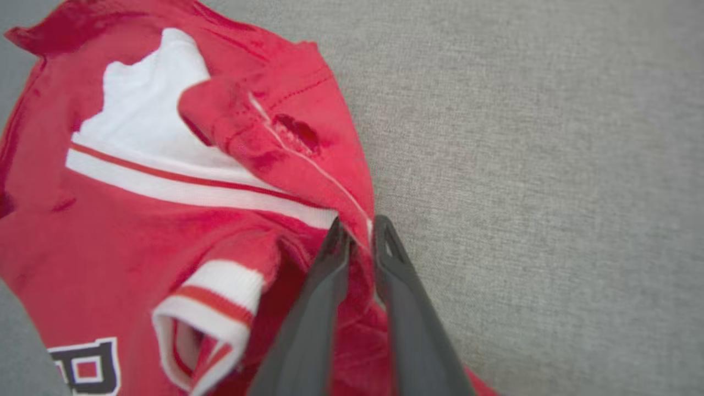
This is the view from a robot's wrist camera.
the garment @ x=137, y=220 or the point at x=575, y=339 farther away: the garment @ x=137, y=220
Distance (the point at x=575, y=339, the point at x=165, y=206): 7 inches
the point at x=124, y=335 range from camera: 5 inches
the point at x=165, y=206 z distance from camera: 5 inches
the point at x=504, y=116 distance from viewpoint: 5 inches
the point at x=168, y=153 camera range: 5 inches
